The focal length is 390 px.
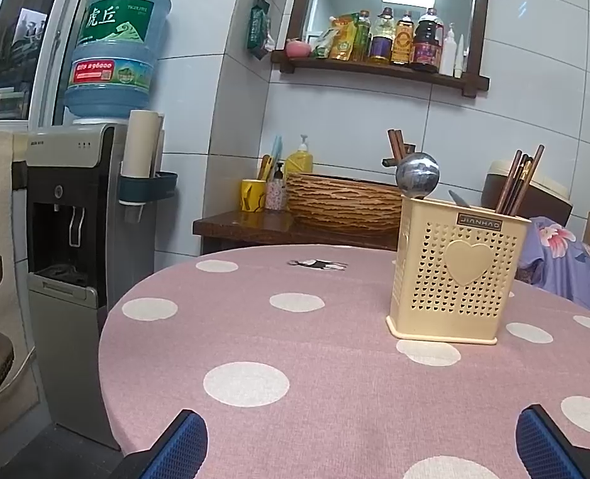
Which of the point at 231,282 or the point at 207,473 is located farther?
the point at 231,282

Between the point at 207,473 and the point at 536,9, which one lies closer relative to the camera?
the point at 207,473

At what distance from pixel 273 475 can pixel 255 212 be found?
3.551 ft

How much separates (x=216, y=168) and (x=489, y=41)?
1064 millimetres

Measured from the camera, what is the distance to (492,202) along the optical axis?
1.10 meters

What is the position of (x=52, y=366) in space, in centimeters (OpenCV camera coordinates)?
(-77.7, 34.7, 98.8)

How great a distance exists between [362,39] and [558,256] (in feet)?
3.14

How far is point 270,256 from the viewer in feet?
2.38

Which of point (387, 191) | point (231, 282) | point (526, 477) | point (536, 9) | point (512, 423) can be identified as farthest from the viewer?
point (536, 9)

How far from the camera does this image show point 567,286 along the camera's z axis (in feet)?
2.48

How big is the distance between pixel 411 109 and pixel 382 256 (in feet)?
2.39

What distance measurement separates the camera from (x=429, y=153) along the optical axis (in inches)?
51.10

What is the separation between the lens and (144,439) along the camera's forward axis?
0.22 meters

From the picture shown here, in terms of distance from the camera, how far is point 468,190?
128.2cm

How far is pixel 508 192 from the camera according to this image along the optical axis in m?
0.44

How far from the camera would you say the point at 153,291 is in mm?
495

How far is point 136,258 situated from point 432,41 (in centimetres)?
115.3

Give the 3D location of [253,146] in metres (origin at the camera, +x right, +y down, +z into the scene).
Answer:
(-0.158, -0.342, 1.384)

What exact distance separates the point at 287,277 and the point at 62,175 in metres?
0.70

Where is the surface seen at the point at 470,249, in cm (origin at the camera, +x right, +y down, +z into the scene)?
(18.4, 0.7, 38.0)

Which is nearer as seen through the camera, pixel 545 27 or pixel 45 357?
pixel 45 357

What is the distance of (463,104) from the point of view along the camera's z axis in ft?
4.07

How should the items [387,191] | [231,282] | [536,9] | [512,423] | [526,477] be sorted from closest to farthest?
[526,477], [512,423], [231,282], [387,191], [536,9]
